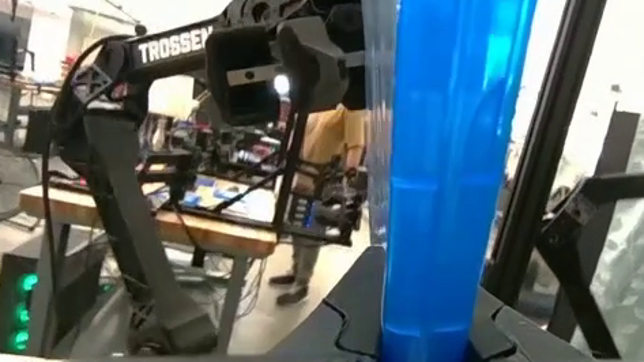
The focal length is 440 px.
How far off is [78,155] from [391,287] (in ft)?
1.711

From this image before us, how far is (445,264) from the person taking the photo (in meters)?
0.060

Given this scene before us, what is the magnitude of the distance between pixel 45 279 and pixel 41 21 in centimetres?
387.3

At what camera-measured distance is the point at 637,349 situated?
2.057m

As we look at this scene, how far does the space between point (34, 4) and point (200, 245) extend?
4.169 m

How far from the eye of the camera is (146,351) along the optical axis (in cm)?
46.8

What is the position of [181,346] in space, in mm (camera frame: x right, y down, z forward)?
(-145, 173, 469)

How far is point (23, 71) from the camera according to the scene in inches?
174.23

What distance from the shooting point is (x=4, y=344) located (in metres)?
1.905

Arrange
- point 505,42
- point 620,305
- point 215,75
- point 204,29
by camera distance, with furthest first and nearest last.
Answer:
point 620,305 → point 204,29 → point 215,75 → point 505,42

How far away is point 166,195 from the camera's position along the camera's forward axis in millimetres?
1685

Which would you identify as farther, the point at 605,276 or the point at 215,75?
the point at 605,276

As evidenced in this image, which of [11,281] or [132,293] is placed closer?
[132,293]

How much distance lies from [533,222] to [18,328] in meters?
2.093

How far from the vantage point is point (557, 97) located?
45.8 centimetres

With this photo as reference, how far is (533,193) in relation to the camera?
47.5cm

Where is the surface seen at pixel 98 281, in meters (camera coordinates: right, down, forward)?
(-1.009, 0.458, 2.092)

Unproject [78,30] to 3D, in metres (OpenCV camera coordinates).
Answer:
(-2.354, -1.460, 4.572)

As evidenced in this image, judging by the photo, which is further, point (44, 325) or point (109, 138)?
point (44, 325)

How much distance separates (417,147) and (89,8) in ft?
17.448

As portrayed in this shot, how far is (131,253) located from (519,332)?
0.489 meters

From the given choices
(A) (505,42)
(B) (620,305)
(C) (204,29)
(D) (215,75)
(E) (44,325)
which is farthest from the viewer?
(B) (620,305)

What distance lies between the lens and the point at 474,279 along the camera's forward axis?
60 mm
